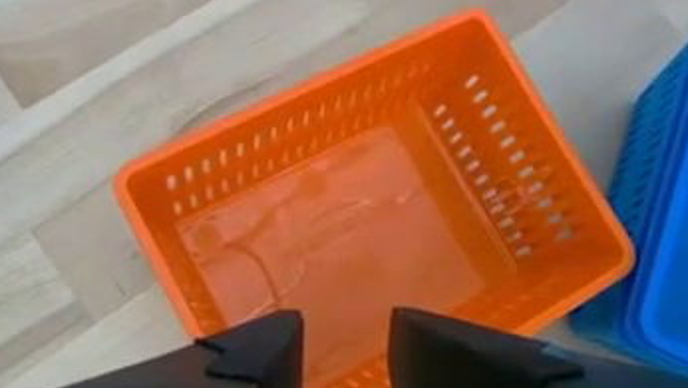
How far from the camera would you say the orange basket located at (378,231) is? (in millimeters) Just the number.
289

Give the depth of point (197,379) relative to the camera. (in millimeters) Just the number.
66

What distance is point (506,68) from the camera at? (in millimeters) Just the number.
252

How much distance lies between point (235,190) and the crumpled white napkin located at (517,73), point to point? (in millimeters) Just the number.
No crumpled white napkin in this image

